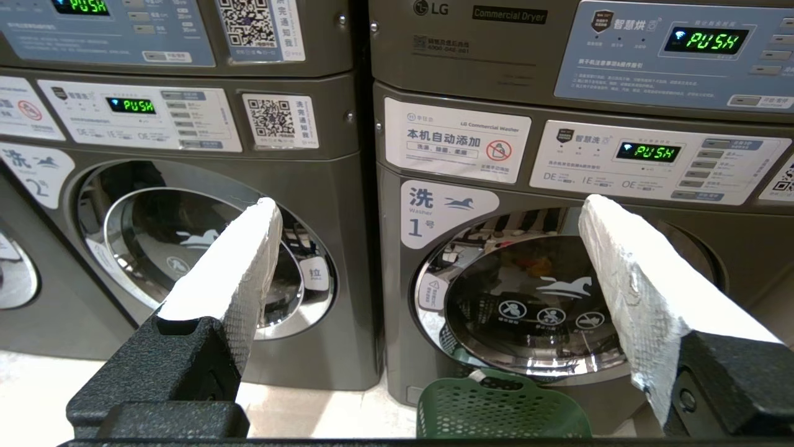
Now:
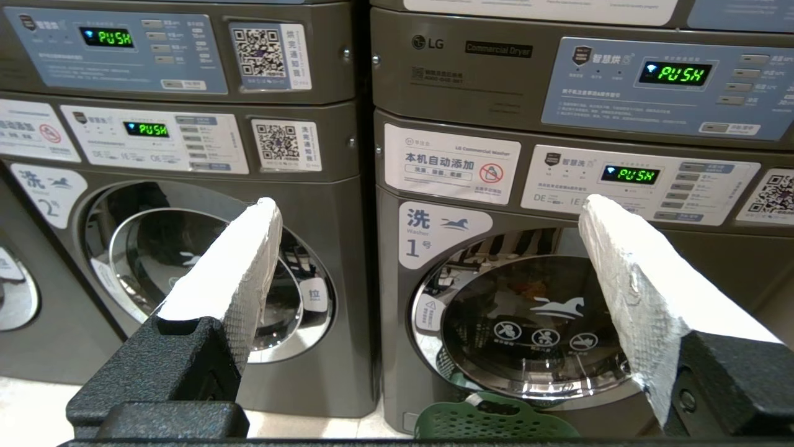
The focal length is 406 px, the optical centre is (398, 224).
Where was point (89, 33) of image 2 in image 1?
[60, 0]
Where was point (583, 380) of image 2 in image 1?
[587, 356]
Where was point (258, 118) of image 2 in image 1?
[250, 93]
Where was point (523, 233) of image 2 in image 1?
[530, 211]
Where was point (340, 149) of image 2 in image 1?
[338, 125]
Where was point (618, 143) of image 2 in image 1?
[637, 118]
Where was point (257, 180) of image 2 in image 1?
[252, 159]
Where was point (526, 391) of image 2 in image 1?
[530, 366]
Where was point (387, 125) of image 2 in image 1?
[387, 99]
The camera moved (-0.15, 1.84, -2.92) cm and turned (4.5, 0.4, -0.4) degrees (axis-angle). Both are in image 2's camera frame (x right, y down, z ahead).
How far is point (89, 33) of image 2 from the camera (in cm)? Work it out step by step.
Same point in image 1: (60, 0)
Lens distortion: small
With the camera's turn undone = (60, 0) rotated by (-4.5, -0.4, 0.4) degrees = (70, 37)
Parallax in x = 70 - 89 = -19 px
Pixels from centre = 70 - 398 = -328 px
Depth = (focal length * move right - pixels from centre * move ahead) / parallax = (406 * (-0.15) - (-328) * (-2.92)) / (-19) = (-60.9 - 957.76) / (-19) = -1018.66 / (-19) = 53.6 cm
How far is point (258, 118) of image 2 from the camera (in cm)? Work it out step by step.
Same point in image 1: (250, 93)
Lens distortion: small
With the camera's turn undone = (250, 93) rotated by (-4.5, -0.4, 0.4) degrees = (251, 126)
Parallax in y = 126 - 118 = 8 px, too small to triangulate
Depth by eye: about 60.3 cm
